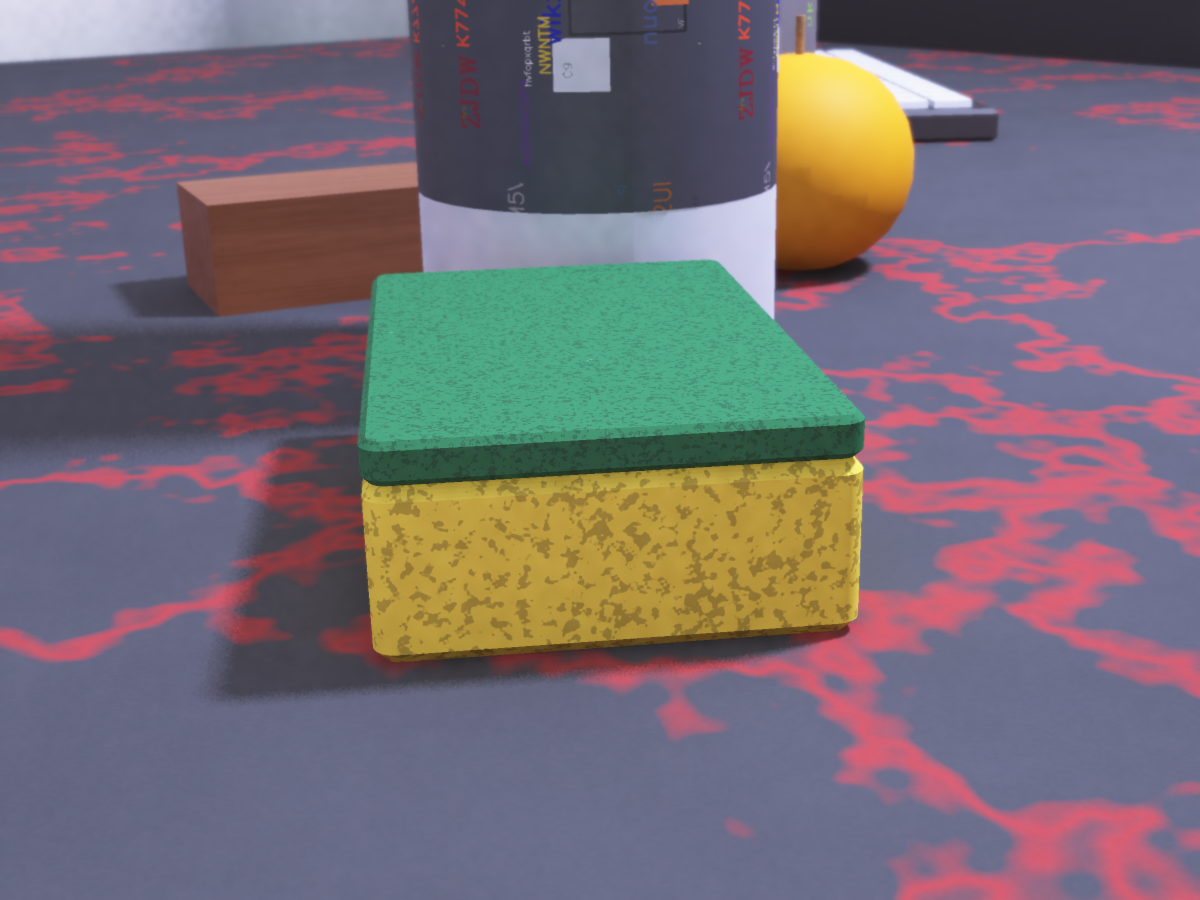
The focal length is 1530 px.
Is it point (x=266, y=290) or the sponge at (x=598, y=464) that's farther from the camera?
point (x=266, y=290)

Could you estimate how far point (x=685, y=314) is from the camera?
9.9 inches

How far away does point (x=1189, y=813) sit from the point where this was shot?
6.5 inches

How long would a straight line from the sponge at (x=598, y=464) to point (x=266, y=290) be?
8.6 inches

